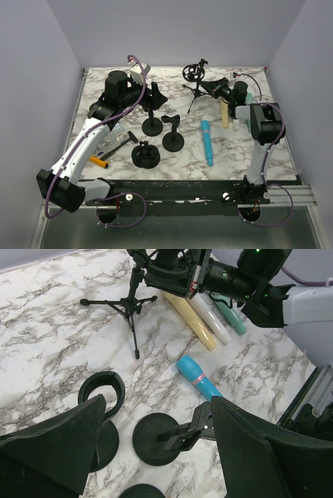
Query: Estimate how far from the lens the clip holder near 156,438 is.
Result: Roughly 42.3 cm
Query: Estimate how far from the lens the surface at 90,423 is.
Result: Roughly 11.9 cm
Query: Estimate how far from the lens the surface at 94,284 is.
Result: Roughly 52.5 cm
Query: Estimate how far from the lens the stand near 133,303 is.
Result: Roughly 45.6 cm
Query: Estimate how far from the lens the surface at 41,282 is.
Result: Roughly 48.2 cm
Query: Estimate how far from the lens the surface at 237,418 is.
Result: Roughly 9.8 cm
